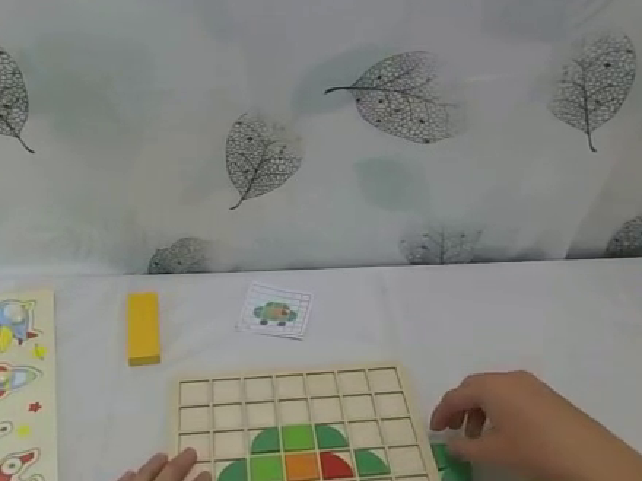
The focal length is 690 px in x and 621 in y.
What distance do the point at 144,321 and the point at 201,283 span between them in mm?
85

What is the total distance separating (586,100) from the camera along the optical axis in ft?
2.241

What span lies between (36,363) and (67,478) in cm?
13.9

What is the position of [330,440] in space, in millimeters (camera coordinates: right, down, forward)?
(7, 190, 602)

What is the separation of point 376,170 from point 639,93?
269mm

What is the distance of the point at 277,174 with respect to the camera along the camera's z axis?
688mm

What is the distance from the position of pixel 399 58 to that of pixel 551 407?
1.167 ft

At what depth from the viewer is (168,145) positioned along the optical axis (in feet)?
2.163

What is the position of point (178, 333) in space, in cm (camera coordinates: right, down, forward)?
(-14.3, 10.3, 68.9)

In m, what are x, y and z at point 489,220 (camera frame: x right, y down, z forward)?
(0.185, -0.025, 0.773)

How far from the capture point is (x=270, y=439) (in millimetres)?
601

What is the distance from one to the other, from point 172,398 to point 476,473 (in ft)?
0.889

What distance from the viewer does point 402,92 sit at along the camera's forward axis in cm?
65.4

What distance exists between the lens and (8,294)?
2.362ft

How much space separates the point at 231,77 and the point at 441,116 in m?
0.205

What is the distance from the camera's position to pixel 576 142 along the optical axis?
0.715 meters

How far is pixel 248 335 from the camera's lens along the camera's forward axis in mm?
695

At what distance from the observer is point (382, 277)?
2.562 ft
